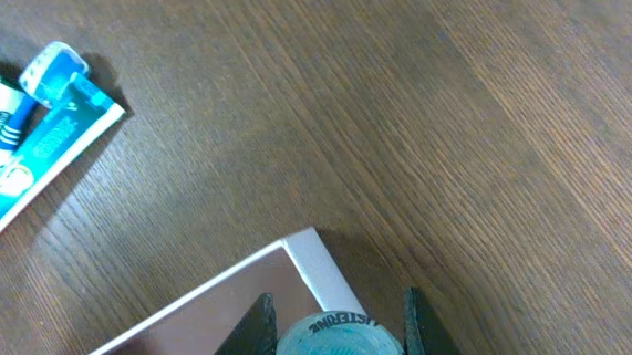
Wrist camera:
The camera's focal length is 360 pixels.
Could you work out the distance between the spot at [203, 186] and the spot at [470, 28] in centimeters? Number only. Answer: 18.8
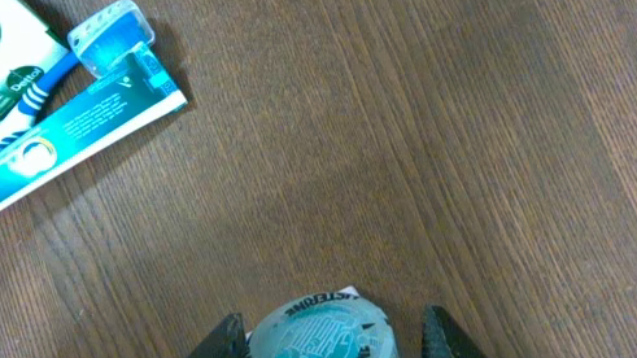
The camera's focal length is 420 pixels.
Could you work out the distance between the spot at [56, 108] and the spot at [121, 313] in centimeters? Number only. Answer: 10.6
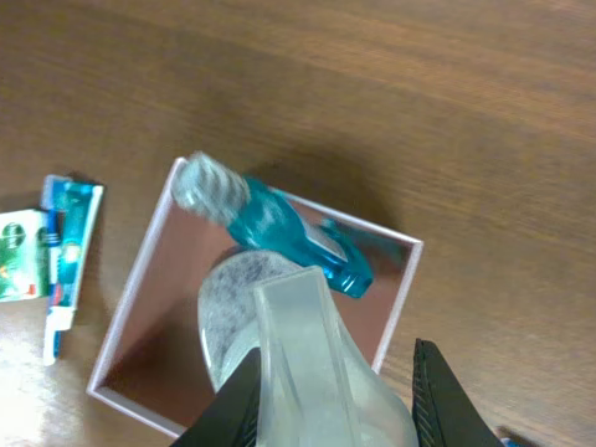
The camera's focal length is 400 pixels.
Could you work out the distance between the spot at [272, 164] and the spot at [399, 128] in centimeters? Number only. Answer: 12.6
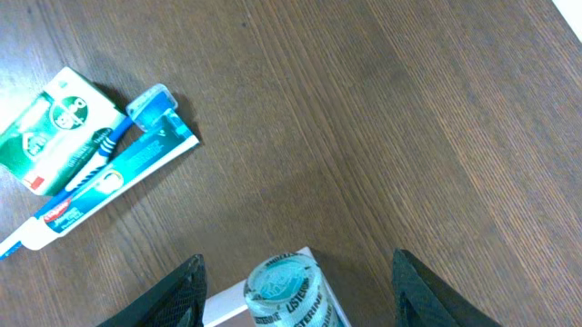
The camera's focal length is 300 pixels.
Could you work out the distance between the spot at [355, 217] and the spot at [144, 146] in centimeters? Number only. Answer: 17.5
